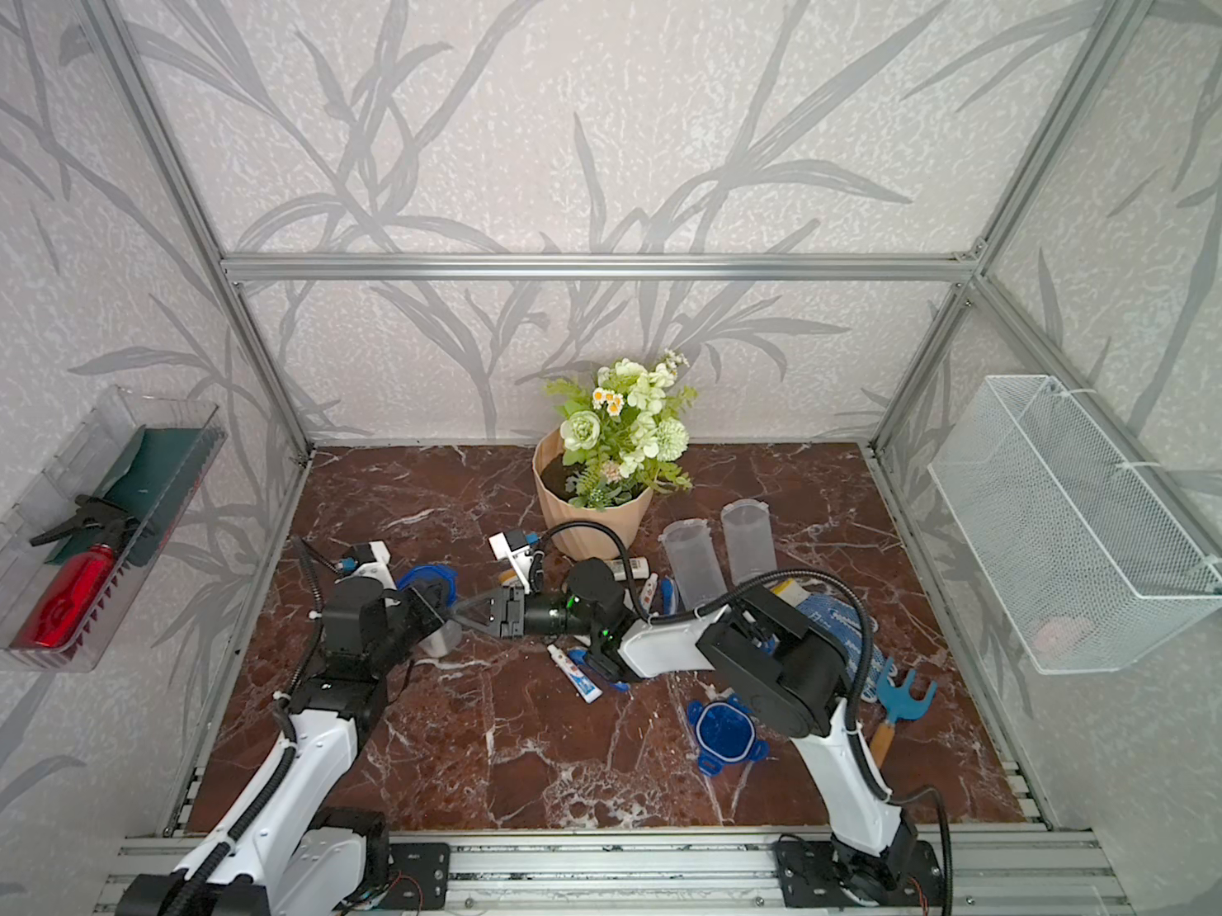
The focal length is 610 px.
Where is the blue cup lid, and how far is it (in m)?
(725, 730), 0.865 m
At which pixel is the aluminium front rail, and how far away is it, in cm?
(476, 879), 76.1 cm
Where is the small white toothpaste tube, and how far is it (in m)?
(592, 694), 0.900 m
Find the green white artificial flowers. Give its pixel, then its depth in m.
(621, 438), 0.859 m
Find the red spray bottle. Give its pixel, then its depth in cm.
(64, 611), 59.0 cm
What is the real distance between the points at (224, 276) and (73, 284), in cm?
26.8
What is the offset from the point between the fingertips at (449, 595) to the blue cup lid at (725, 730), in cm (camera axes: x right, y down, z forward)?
39.1, 19.5, 1.4
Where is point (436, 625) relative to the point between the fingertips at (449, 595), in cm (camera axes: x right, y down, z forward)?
0.6, 2.0, -10.8
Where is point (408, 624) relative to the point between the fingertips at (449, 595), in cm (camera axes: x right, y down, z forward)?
-2.6, 1.6, -11.7
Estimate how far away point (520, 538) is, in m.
0.821
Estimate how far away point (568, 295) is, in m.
1.028
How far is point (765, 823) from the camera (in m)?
0.797
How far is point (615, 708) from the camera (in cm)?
89.1
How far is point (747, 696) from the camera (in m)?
0.568
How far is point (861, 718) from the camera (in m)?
0.881
